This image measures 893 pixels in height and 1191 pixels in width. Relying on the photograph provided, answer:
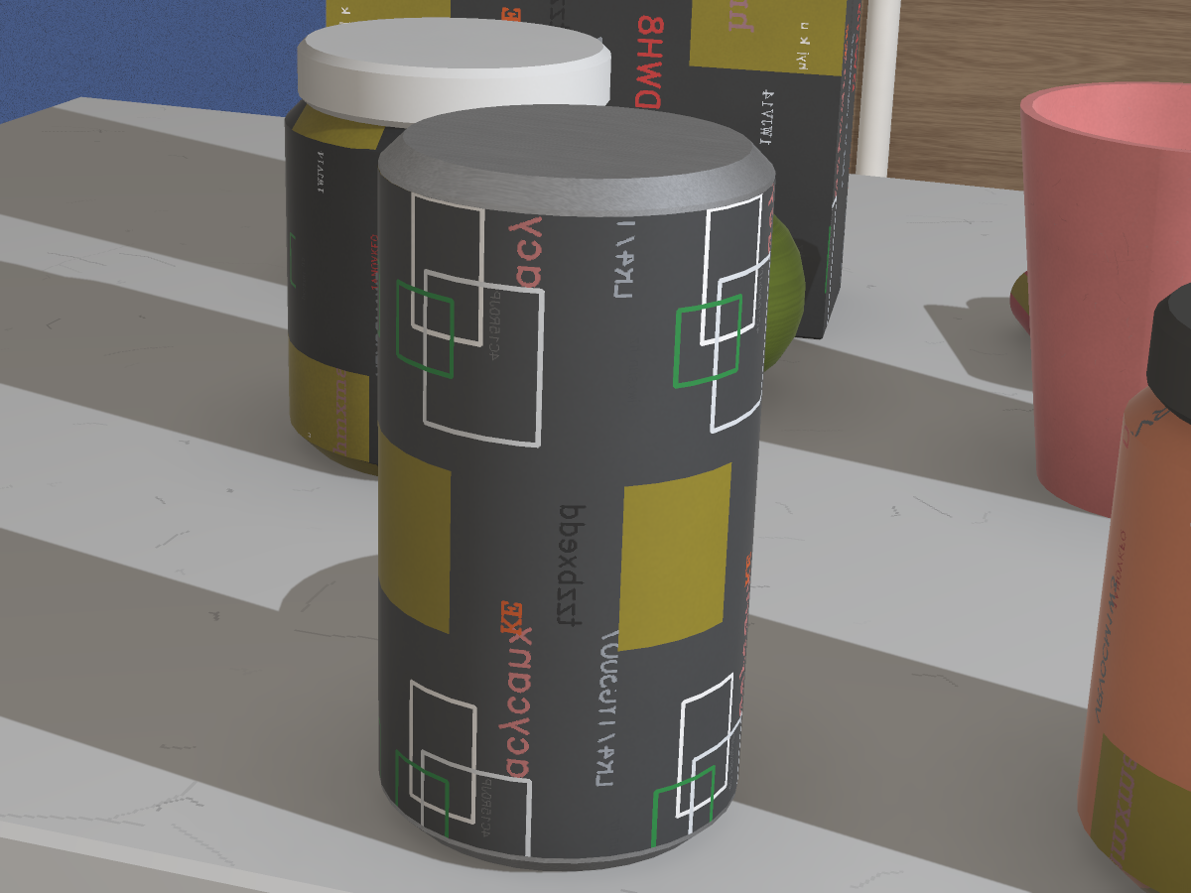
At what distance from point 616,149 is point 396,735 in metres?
0.109

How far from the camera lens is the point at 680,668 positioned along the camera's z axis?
0.366 metres

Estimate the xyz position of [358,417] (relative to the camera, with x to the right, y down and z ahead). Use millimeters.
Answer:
(-59, -7, 541)

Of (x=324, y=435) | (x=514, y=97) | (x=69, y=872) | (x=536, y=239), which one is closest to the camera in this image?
(x=536, y=239)

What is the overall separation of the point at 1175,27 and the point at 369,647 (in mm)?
1535

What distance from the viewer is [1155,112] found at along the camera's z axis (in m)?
0.574

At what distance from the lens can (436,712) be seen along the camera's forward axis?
37.0cm

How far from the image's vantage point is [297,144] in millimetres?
534

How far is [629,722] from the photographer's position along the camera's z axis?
364 millimetres

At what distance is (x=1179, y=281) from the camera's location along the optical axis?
0.506 m

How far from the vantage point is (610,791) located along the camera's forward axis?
1.205ft

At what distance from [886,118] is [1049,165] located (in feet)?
4.633

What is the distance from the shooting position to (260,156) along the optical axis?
2.916 feet

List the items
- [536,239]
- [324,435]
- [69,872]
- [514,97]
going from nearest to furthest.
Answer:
[536,239] → [69,872] → [514,97] → [324,435]

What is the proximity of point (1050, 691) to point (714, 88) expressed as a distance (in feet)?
0.872

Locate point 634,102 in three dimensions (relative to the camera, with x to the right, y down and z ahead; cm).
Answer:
(1.2, -10.4, 66.1)

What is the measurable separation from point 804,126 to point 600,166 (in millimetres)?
320

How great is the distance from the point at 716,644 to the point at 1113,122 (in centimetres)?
26.0

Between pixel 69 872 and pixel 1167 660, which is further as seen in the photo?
pixel 69 872

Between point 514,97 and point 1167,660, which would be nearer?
point 1167,660

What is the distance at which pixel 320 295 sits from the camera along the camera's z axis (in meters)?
0.539

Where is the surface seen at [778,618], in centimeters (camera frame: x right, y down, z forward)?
(4.0, 3.8, 47.8)
